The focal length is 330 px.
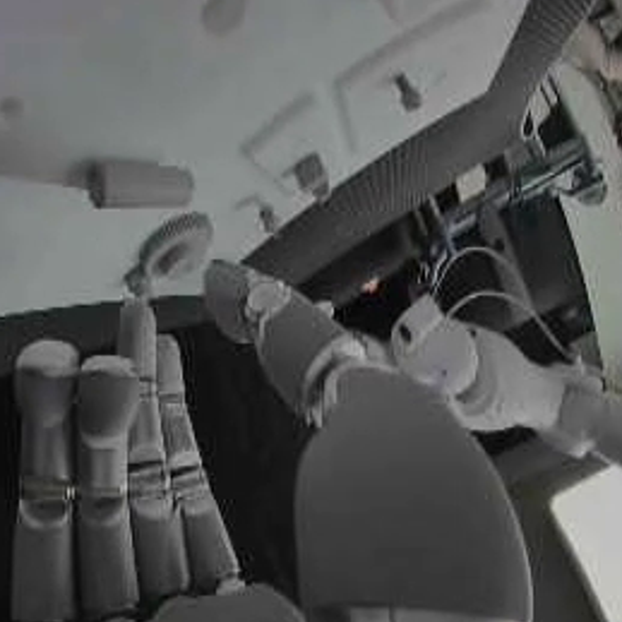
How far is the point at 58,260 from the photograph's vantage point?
0.156m

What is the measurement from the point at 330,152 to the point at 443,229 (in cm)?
89.1

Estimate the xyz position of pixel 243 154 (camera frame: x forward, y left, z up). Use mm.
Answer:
(204, 41, 83)

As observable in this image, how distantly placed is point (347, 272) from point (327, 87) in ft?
4.149

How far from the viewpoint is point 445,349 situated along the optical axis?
39.2cm

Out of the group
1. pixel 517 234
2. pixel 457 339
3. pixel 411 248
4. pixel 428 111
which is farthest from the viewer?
pixel 411 248

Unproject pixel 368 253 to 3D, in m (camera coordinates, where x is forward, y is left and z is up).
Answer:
(1.405, -0.249, 0.200)

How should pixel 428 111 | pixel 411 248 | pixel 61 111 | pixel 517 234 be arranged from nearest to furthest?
1. pixel 61 111
2. pixel 428 111
3. pixel 517 234
4. pixel 411 248

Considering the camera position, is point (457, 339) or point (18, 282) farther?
point (457, 339)

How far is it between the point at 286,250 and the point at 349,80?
11.90 inches

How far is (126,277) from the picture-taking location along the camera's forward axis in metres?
0.232

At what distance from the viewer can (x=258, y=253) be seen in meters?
0.413

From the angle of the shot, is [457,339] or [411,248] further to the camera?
[411,248]

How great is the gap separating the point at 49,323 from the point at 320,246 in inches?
17.75

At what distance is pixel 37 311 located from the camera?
6.93 inches

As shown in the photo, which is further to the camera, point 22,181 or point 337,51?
point 337,51

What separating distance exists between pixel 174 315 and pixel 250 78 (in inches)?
12.85

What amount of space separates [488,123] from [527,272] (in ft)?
2.593

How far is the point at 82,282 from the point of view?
19.2 centimetres

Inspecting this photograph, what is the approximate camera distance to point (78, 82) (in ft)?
0.295

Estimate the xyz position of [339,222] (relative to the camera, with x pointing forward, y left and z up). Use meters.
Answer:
(0.514, -0.047, 0.112)

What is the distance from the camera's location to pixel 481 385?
0.410 m

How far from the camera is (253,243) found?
366 mm
